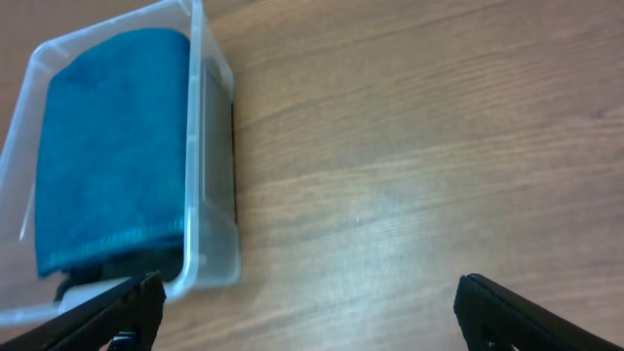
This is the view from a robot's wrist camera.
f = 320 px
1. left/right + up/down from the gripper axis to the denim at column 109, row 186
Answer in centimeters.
Left 23 centimeters and down 9 centimeters.
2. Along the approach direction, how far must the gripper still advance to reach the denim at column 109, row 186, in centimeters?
~24 centimeters.
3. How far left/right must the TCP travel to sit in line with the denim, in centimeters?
Left 23 centimeters.
